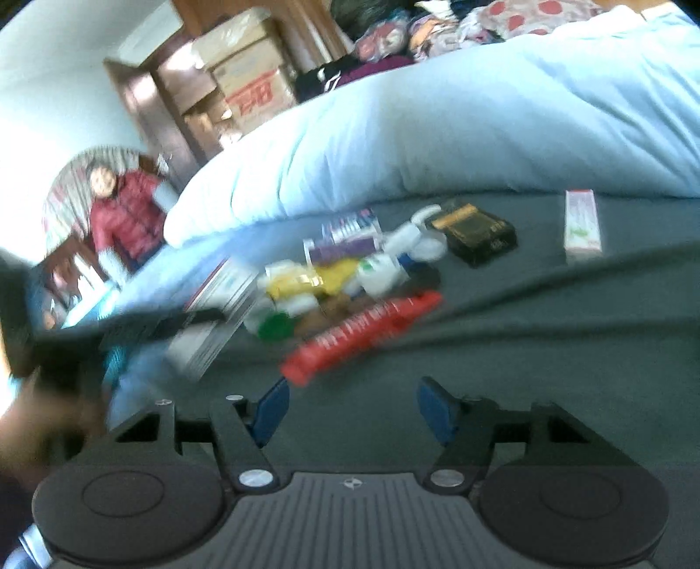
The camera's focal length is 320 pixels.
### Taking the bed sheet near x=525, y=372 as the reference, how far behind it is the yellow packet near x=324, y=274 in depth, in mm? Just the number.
162

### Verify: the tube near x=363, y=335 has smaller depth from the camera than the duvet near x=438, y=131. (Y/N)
Y

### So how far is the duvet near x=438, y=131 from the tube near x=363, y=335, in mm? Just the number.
298

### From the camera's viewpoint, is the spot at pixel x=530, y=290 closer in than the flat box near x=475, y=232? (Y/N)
Y

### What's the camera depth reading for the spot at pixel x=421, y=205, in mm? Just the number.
425

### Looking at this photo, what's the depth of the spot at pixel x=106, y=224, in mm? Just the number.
1392

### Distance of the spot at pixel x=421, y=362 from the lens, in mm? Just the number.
207

